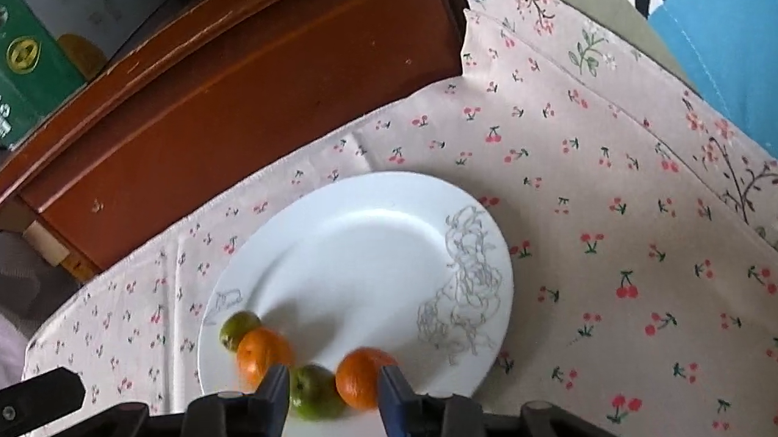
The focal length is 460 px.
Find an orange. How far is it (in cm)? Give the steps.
Pixel: (357, 374)
Endpoints: (347, 405), (375, 349)
Apparent span = √((375 − 347)² + (405 − 349)²) = 63 px
Actual span ≈ 3.0 cm
Distance from the camera = focal length × actual span / apparent span = 460 × 3.0 / 63 = 21.9 cm
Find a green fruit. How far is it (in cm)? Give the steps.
Pixel: (242, 322)
Endpoints: (223, 344), (253, 312)
Apparent span = √((253 − 223)² + (344 − 312)²) = 44 px
Actual span ≈ 2.7 cm
Distance from the camera = focal length × actual span / apparent span = 460 × 2.7 / 44 = 28.2 cm
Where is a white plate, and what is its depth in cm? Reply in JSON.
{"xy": [398, 264], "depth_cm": 27.6}
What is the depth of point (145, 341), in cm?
35.2
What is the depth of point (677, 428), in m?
0.15
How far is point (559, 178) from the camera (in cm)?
26.0
